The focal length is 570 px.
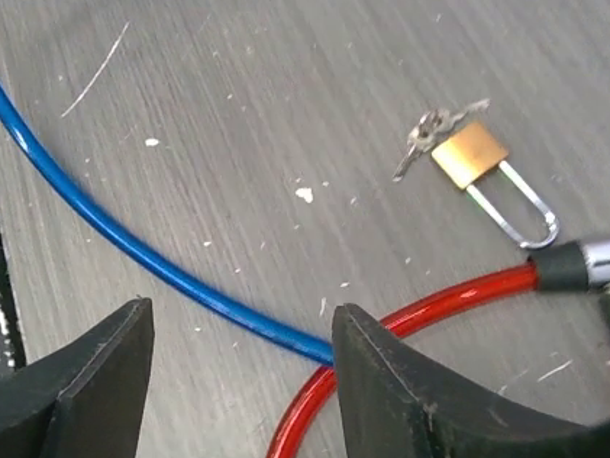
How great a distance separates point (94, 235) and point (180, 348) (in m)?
0.092

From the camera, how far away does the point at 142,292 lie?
32.4 cm

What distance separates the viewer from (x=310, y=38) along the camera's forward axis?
35.6 centimetres

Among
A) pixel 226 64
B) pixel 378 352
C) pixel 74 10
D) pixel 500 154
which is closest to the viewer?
pixel 378 352

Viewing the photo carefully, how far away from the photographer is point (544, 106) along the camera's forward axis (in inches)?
12.48

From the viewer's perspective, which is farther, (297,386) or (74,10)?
(74,10)

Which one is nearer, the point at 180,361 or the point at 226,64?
the point at 180,361

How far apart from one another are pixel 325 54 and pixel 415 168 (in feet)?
0.304

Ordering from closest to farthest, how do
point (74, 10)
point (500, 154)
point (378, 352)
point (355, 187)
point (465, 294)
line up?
point (378, 352) < point (465, 294) < point (500, 154) < point (355, 187) < point (74, 10)

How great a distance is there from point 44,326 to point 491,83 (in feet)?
0.966

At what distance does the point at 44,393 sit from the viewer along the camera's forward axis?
0.264ft

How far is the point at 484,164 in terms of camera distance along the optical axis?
299 millimetres

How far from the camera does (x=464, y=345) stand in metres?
0.287

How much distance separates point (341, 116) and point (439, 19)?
0.082 meters

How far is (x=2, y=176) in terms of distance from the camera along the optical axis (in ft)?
1.205

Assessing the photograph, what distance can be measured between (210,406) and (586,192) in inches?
8.73

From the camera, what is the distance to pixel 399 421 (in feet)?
0.279

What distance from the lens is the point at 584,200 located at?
298 millimetres

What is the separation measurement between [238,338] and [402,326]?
0.287 feet

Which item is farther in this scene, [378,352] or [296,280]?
[296,280]

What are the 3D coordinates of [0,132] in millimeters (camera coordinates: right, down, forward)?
(-212, -67, 378)

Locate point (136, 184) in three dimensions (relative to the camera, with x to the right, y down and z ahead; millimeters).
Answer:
(-104, -27, 346)

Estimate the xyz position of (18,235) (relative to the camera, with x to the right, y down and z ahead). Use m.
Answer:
(-0.185, 0.004, 0.350)
